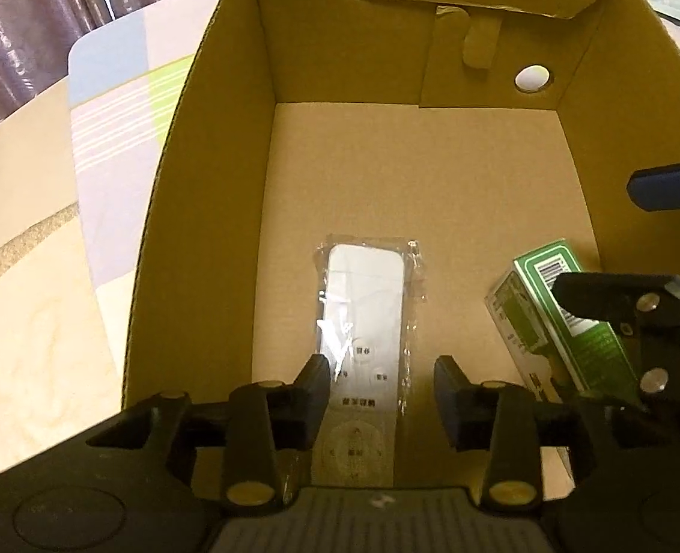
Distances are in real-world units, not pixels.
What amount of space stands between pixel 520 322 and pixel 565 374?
36 millimetres

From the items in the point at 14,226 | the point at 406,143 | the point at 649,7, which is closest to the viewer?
the point at 649,7

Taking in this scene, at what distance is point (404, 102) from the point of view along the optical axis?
284mm

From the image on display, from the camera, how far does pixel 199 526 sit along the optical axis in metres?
0.05

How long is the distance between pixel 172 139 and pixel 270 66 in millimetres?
157

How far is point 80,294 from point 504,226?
0.53 m

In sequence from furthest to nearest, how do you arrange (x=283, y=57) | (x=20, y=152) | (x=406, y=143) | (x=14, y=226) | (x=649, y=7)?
1. (x=20, y=152)
2. (x=14, y=226)
3. (x=406, y=143)
4. (x=283, y=57)
5. (x=649, y=7)

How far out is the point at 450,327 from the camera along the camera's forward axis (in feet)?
0.76

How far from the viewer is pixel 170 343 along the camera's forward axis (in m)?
0.13

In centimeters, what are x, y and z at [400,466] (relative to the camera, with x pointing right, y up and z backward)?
(2.8, -9.3, -20.5)

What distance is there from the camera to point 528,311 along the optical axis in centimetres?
18.8

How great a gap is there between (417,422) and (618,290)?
12.3 cm

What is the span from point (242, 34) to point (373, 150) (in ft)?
0.38

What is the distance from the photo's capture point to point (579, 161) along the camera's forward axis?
0.26m

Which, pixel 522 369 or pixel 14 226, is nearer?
pixel 522 369

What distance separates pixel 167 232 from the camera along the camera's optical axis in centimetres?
13.0

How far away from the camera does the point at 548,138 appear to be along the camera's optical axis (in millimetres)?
275

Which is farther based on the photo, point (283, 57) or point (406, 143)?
point (406, 143)

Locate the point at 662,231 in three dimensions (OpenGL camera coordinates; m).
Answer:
(0.157, 0.021, -0.177)

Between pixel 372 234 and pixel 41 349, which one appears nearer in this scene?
pixel 372 234

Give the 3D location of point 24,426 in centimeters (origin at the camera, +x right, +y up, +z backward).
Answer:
(-42.4, -20.1, -46.4)

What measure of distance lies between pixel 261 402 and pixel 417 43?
0.23 metres

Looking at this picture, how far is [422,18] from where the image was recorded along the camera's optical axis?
0.719 feet
